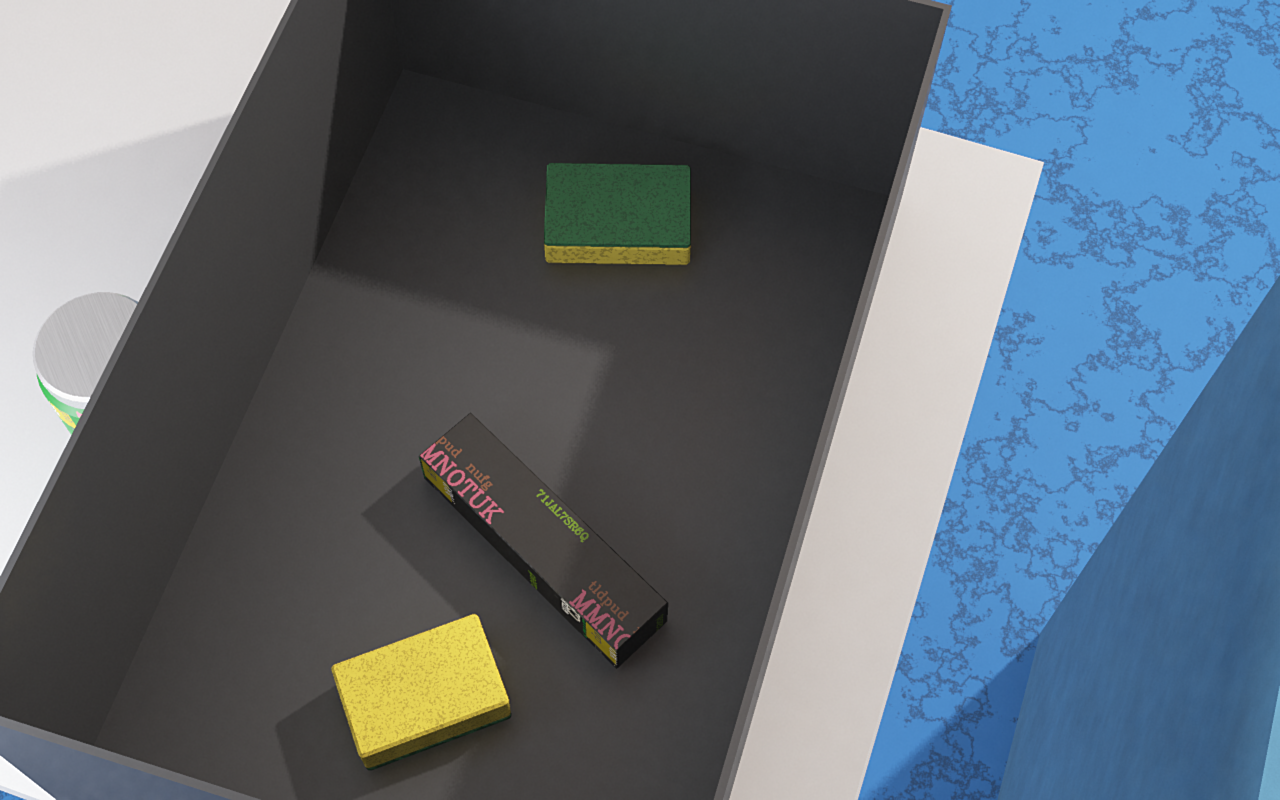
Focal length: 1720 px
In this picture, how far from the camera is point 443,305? 123.9 centimetres
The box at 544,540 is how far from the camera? 111.8 centimetres
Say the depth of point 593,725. 110.3 centimetres
